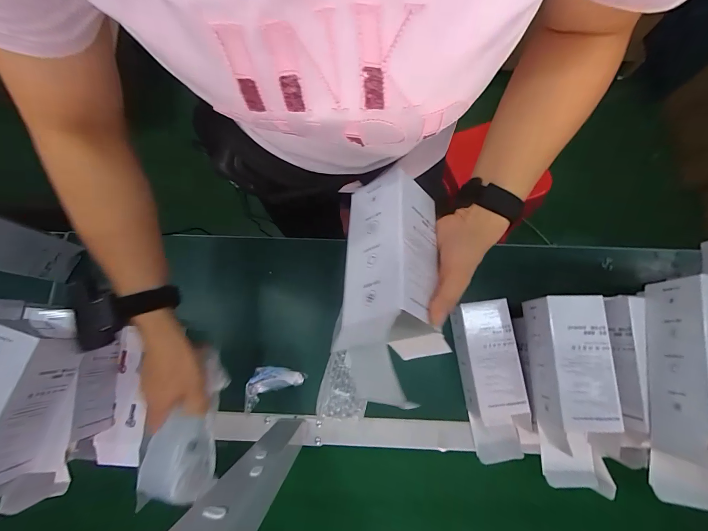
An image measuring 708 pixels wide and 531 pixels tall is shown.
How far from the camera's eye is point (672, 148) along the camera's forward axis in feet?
4.578

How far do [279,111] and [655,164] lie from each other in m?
1.924

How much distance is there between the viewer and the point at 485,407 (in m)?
0.448

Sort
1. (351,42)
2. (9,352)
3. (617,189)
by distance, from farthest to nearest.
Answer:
1. (617,189)
2. (9,352)
3. (351,42)

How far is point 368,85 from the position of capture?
19.1cm

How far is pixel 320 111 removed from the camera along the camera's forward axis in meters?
0.210

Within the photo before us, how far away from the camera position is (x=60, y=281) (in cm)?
55.5

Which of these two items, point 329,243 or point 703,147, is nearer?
point 329,243

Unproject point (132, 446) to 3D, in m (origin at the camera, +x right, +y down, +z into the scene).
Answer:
(-0.303, 0.247, 0.437)

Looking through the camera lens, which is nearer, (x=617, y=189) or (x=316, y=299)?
(x=316, y=299)

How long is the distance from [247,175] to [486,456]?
1.699ft

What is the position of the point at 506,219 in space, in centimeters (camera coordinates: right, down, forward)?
(15.5, -4.7, 32.6)

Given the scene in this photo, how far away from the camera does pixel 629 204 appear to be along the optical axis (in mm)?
1529

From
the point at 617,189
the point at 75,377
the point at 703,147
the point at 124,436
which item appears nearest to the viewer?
the point at 75,377

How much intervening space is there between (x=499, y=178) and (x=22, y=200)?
6.477 feet

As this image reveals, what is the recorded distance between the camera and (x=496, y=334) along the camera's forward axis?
47.2 cm

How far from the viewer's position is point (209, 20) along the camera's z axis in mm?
161

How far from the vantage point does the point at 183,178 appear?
25.55 inches

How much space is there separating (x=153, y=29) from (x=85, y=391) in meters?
0.433

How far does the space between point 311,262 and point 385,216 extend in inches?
13.75

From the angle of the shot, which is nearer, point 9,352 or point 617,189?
point 9,352

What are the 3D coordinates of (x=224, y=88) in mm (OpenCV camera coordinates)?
(-80, -110, 199)

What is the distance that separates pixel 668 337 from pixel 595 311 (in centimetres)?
7.2
